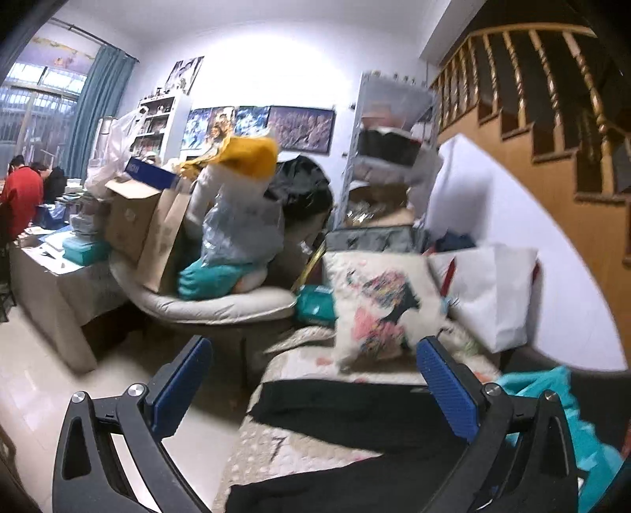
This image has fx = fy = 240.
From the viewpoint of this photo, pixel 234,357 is 1.058 m away.
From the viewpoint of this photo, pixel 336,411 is 0.422 m away.
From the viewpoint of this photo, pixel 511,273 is 0.575 m away.
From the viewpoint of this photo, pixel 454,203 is 1.413 m away.
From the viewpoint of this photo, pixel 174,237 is 0.681 m away.
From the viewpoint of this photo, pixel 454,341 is 0.585 m away.
